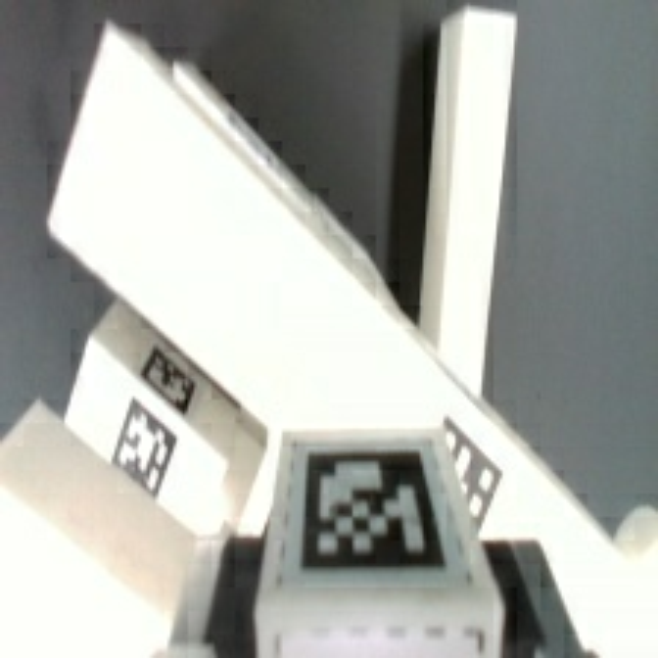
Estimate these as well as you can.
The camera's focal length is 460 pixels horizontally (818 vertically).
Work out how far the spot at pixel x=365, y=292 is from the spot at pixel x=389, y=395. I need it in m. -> 0.017 metres.
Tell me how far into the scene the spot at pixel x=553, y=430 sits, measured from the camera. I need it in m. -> 0.241 metres.
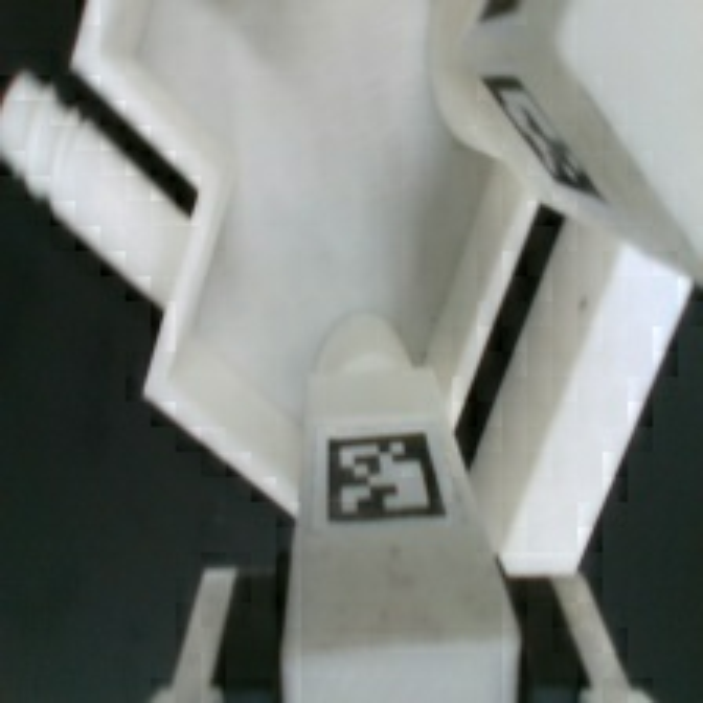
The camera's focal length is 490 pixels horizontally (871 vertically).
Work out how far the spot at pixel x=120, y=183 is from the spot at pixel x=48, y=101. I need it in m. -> 0.023 metres.
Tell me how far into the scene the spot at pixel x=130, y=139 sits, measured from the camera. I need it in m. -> 0.137 metres.
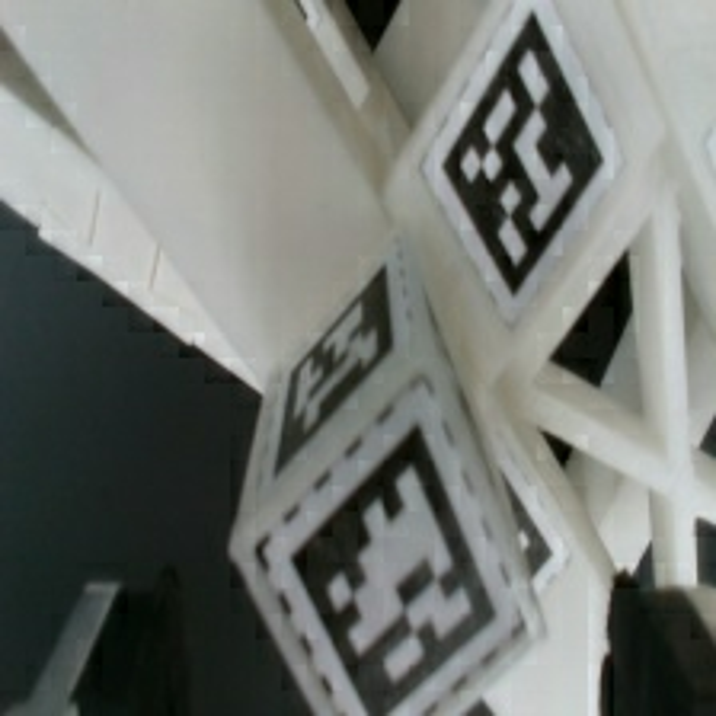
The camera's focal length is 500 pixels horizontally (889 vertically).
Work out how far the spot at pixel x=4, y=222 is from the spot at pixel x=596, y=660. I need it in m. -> 0.212 metres.
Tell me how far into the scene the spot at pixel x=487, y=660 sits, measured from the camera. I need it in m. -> 0.070 metres.
